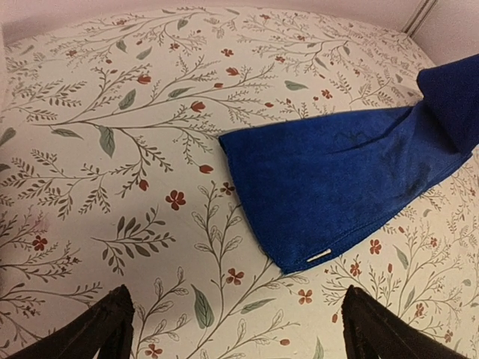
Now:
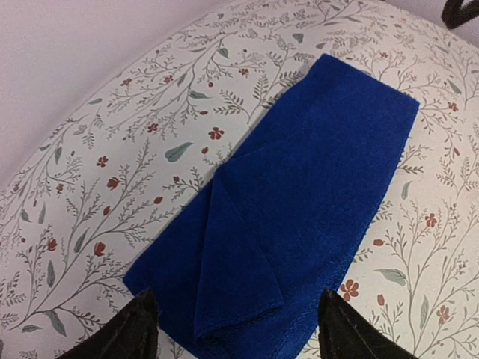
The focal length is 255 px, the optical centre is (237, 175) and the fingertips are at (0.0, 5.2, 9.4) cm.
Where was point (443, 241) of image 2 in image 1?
[435, 261]
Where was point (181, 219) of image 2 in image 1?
[287, 127]
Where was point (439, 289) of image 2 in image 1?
[423, 290]
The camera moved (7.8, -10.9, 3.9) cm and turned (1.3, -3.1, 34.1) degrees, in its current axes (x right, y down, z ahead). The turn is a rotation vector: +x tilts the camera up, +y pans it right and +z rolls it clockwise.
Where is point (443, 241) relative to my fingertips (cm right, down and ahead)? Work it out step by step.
In image 1: (435, 261)
Lens distortion: too large to triangulate
Estimated depth ≈ 17.7 cm
Right of the camera ≈ 19.0 cm
Down from the camera ≈ 6.1 cm
Offset = (right, down, depth) − fingertips = (19.0, 6.1, 17.7) − (0.0, 5.2, 9.4) = (19.0, 0.9, 8.3) cm
Between the fingers? no
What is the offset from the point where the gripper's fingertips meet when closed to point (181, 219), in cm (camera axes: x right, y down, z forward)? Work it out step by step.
In image 1: (287, 127)
Lens distortion: small
Corrected for the turn = (287, 127) rotated by (-1.3, 3.1, -34.1) degrees = (266, 108)
Parallax in y = 108 − 219 = -111 px
Pixels from centre = 108 − 175 = -67 px
Depth = (focal length × move down − pixels from centre × move ahead) / parallax = (255 × (-10.9) − (-67) × 3.9) / (-111) = (-2779.5 − (-261.3)) / (-111) = -2518.2 / (-111) = 22.7 cm
Right of the camera = (x − centre x) × depth / focal length = (181 − 237) × 22.7 / 255 = -5.0 cm
Down from the camera = (y − centre y) × depth / focal length = (219 − 175) × 22.7 / 255 = 3.9 cm
Offset = (right, down, depth) − fingertips = (-5.0, 3.9, 22.7) − (0.0, 5.2, 9.4) = (-5.0, -1.3, 13.3) cm
Between the fingers? no
